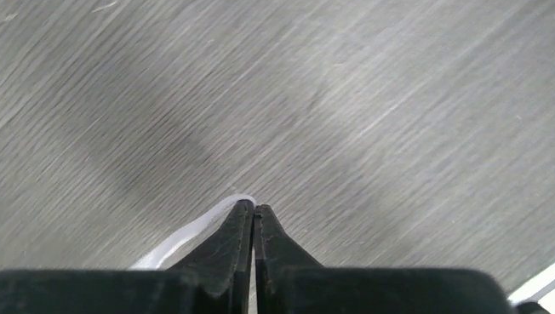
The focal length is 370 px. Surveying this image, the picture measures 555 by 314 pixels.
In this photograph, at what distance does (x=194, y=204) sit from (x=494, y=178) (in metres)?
0.182

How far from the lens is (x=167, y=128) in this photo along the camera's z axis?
200 millimetres

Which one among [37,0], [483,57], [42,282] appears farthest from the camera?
[483,57]

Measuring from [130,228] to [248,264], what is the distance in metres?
0.141

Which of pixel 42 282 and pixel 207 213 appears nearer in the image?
pixel 42 282

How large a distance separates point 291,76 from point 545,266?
0.693 ft

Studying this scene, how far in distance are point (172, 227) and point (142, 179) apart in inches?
1.31

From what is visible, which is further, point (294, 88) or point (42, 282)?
point (294, 88)

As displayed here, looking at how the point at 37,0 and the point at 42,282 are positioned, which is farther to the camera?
the point at 37,0

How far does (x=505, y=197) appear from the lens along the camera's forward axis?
0.233 metres

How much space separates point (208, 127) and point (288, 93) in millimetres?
47

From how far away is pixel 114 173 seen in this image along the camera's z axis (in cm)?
20.2

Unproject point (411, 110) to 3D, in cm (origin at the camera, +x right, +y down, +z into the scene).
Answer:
(7.6, -2.6, 21.3)

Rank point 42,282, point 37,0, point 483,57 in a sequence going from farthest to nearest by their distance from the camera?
1. point 483,57
2. point 37,0
3. point 42,282

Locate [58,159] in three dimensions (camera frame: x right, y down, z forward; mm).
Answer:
(-121, 1, 197)

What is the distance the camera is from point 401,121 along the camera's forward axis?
0.214m

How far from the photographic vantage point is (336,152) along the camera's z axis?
0.214 m

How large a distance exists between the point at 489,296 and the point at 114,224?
0.692ft

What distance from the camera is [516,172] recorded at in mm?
230

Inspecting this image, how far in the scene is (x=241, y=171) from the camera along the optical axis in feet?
0.690

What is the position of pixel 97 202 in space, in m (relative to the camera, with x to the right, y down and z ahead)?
(-0.104, 0.026, 0.205)

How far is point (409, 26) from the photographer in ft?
0.664

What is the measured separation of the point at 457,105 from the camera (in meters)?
0.216
